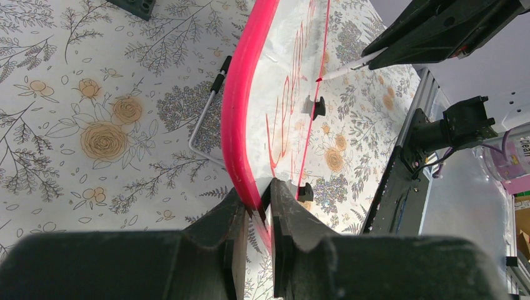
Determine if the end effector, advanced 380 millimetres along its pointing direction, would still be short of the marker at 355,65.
no
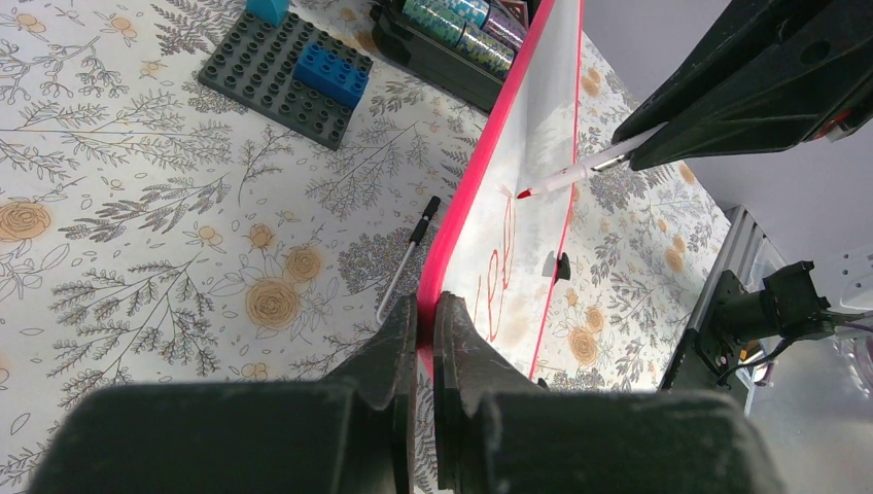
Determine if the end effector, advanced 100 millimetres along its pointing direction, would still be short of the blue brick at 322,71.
yes
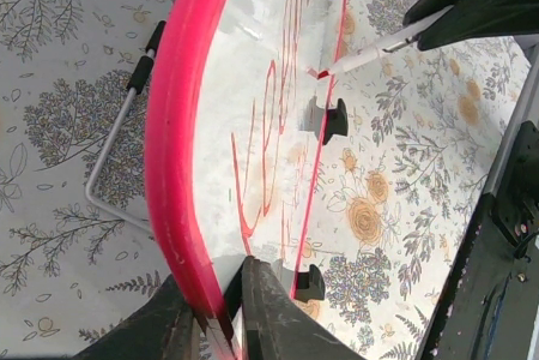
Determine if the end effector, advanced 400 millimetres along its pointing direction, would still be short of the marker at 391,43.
no
